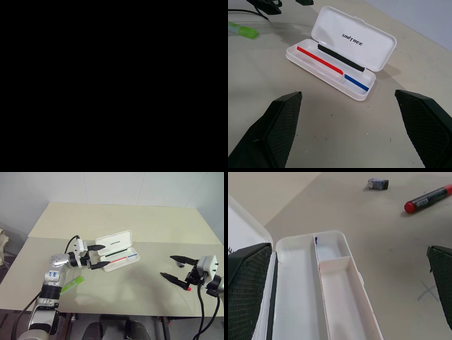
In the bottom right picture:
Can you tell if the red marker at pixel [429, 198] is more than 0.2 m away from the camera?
yes
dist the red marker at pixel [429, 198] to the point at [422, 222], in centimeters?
approx. 5.5 cm
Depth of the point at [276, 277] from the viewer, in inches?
approx. 9.5 in
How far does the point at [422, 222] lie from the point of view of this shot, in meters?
approx. 0.329 m
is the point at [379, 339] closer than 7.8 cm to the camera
no
